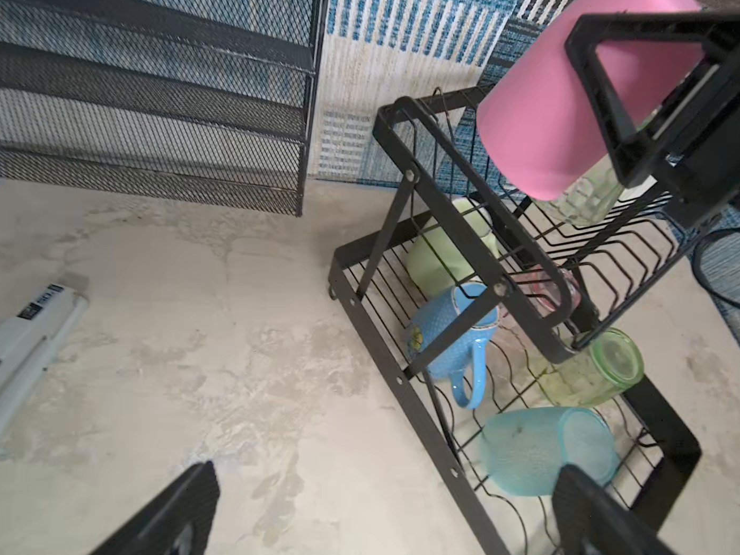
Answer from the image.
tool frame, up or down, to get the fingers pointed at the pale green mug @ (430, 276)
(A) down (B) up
A
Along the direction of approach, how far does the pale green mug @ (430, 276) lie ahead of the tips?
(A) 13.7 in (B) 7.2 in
A
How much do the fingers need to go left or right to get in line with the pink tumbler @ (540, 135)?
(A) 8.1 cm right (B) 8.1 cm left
A
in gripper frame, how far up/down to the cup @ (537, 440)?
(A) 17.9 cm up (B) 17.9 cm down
B
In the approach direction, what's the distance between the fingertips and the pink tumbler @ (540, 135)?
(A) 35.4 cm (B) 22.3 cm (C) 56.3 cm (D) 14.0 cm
D
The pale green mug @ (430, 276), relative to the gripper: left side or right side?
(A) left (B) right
B
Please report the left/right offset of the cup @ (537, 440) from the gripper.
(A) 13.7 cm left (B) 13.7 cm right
B
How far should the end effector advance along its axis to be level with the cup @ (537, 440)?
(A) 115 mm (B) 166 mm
B
